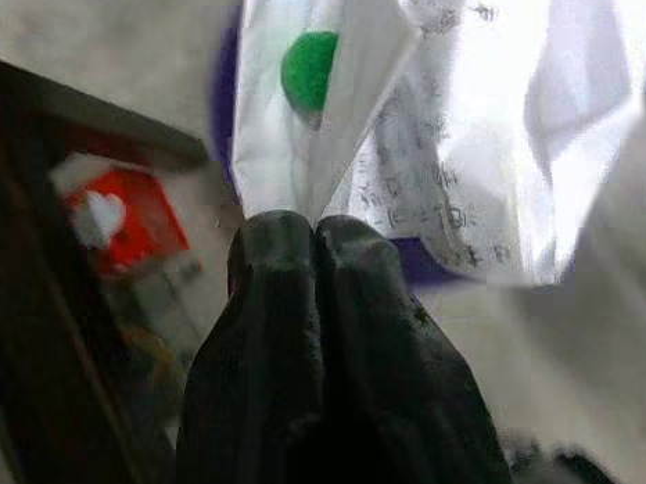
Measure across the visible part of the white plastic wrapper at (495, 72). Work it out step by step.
Actual span: about 8.5 cm
Edges: (244, 2), (641, 113)
Span in pixels = sqrt((641 - 244)^2 + (113 - 2)^2) = 412 px
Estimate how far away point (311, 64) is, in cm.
13.1
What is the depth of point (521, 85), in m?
0.100
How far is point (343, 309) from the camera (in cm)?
7.2
